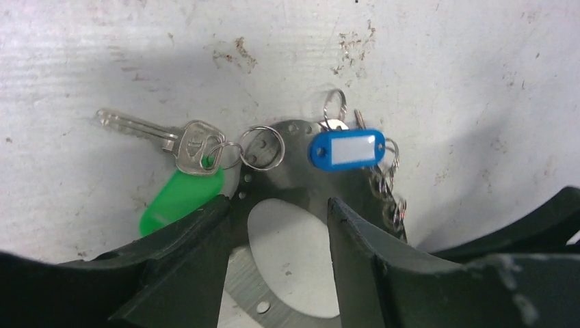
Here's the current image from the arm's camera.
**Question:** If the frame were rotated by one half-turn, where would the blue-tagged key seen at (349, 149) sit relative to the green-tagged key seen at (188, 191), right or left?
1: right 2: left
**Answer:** 2: left

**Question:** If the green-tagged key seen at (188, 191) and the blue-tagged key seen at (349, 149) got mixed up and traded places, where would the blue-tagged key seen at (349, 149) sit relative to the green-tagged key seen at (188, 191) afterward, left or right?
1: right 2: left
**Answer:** 2: left

